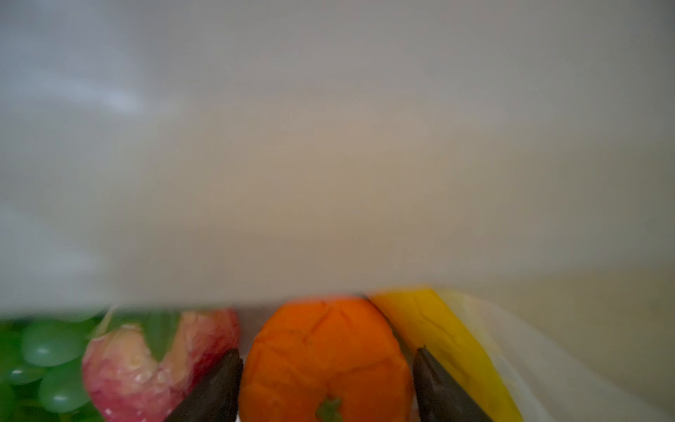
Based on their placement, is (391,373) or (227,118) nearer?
(391,373)

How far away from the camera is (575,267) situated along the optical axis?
153 millimetres

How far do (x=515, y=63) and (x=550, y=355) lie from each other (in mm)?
194

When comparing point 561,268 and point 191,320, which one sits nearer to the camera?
point 191,320

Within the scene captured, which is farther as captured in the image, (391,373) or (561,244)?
(561,244)

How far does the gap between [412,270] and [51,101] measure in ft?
0.795

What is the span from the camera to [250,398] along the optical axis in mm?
79

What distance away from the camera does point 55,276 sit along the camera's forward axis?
0.418 ft

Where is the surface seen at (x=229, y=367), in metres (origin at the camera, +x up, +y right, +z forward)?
(-0.046, -0.034, 0.084)

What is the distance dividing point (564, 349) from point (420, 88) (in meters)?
0.181

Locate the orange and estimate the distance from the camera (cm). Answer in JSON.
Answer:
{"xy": [324, 377], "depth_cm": 7.8}

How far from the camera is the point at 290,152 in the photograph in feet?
0.500

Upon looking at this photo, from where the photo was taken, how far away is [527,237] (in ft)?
0.506

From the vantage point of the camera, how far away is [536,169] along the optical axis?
0.165 metres

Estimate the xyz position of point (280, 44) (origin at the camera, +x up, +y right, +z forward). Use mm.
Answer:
(122, -32, 168)

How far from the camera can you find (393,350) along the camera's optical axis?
8.6cm

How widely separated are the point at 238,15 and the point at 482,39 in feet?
0.605

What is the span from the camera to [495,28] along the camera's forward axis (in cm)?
18.5
